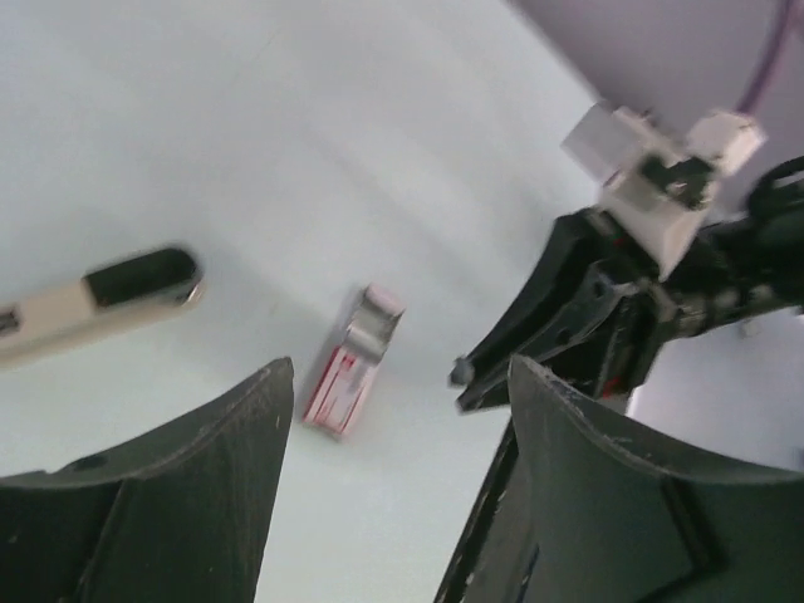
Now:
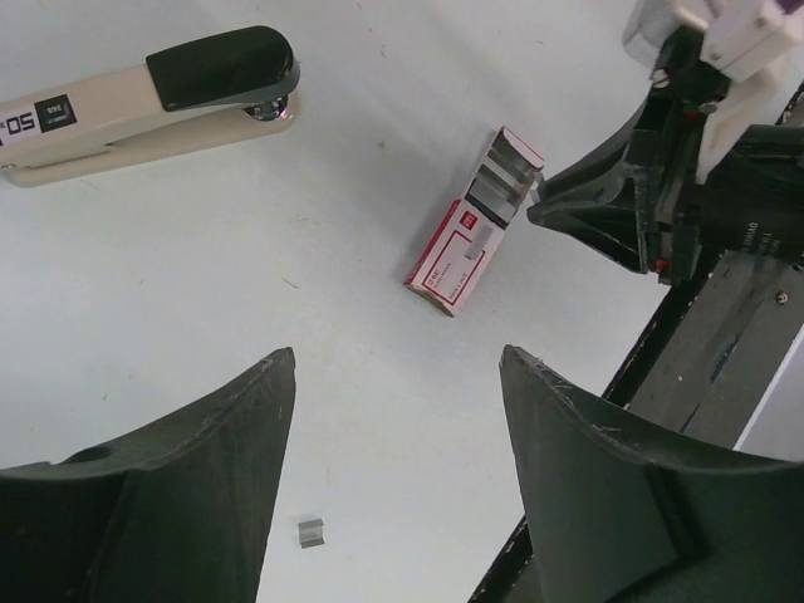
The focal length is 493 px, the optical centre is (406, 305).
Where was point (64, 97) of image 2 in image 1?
[10, 314]
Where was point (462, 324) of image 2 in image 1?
[351, 449]
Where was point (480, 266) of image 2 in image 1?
[361, 397]
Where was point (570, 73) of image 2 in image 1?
[415, 241]
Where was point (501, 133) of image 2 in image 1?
[368, 290]
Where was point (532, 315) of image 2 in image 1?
[409, 432]
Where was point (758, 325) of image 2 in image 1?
hidden
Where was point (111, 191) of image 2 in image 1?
[41, 376]
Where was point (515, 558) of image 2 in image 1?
out of view
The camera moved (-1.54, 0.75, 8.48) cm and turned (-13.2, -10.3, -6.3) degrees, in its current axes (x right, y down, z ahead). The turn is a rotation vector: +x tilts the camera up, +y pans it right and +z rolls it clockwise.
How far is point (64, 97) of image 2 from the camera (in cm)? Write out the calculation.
Match in image 1: (10, 314)
Lens distortion: small
With the camera's turn undone = (10, 314) rotated by (13.2, 10.3, 6.3) degrees = (137, 169)
Shift in x = 137 − 64 = 73 px
Pixels from centre = 137 − 406 = -269 px
Depth = (focal length × move right − pixels from centre × move ahead) ÷ shift = (493 × (-1.54) − (-269) × 8.48) ÷ 73 = (-759.22 − (-2281.12)) ÷ 73 = 1521.9 ÷ 73 = 20.8 cm
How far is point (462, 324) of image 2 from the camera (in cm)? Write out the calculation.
Match in image 1: (351, 449)
Lens distortion: small
With the camera's turn undone = (351, 449) rotated by (13.2, 10.3, 6.3) degrees = (432, 329)
Shift in x = 432 − 462 = -30 px
Pixels from centre = 432 − 406 = 26 px
Depth = (focal length × move right − pixels from centre × move ahead) ÷ shift = (493 × (-1.54) − 26 × 8.48) ÷ (-30) = (-759.22 − 220.48) ÷ (-30) = -979.7 ÷ (-30) = 32.7 cm
